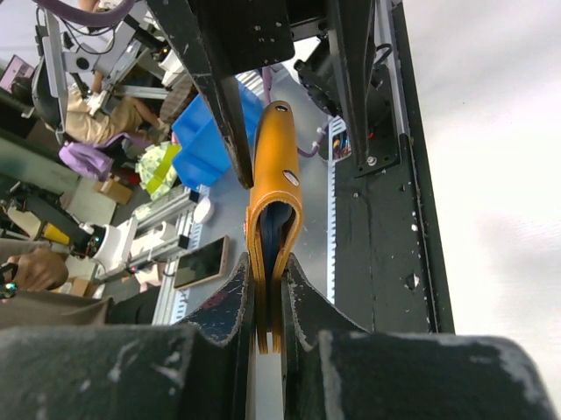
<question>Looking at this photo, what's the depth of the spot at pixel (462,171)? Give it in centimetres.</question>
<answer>Depth: 39.1 centimetres.</answer>
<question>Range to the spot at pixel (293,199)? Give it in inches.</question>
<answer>That's 4.2 inches.</answer>
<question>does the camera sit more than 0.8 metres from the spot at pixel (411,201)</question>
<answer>nope</answer>
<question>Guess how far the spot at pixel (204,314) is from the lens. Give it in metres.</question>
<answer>I'd say 0.082 metres.</answer>
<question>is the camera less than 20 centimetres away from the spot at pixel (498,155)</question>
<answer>nope</answer>
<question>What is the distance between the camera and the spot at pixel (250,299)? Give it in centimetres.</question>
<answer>9.6 centimetres from the camera.</answer>
